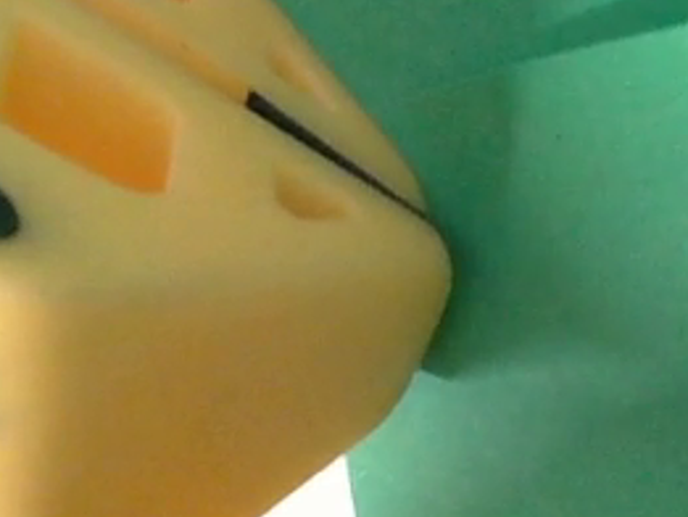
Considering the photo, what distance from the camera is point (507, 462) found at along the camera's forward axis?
2.87 inches

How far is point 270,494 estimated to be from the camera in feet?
0.214

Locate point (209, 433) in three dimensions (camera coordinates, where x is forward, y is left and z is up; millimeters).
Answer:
(54, 7, -9)

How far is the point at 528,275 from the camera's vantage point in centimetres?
6.8

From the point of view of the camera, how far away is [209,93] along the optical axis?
0.060 m

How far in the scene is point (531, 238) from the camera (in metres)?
0.068

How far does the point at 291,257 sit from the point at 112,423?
13mm

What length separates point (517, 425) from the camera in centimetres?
7.2

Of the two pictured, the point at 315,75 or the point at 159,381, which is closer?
the point at 159,381

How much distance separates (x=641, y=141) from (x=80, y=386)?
0.116 feet

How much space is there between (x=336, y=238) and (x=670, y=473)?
1.02 inches

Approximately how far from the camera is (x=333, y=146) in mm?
67

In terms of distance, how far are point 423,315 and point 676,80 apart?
0.021 meters

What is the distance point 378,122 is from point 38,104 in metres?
0.027

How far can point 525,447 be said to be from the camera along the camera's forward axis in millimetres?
72

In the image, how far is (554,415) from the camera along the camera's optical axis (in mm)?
69

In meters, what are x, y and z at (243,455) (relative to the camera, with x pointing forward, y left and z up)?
(0.059, 0.006, -0.011)

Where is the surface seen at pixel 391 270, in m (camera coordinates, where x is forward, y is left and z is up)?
(0.061, -0.003, -0.001)

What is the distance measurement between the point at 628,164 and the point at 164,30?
0.029 metres
